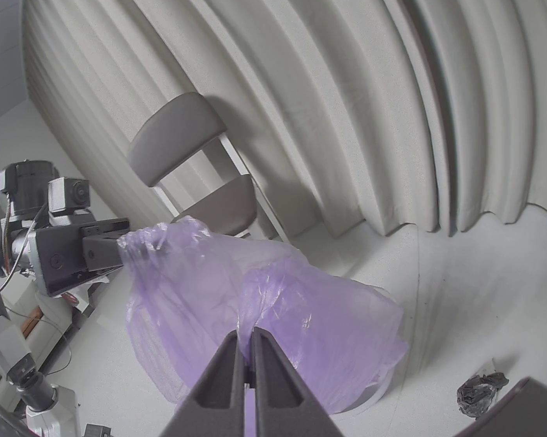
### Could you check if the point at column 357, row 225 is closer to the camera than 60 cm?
nope

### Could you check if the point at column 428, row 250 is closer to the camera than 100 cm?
yep

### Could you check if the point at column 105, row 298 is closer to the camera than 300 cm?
yep

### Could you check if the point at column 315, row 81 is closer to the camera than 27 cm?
nope

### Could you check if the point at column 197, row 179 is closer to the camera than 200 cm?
yep

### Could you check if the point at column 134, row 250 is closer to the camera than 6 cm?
nope

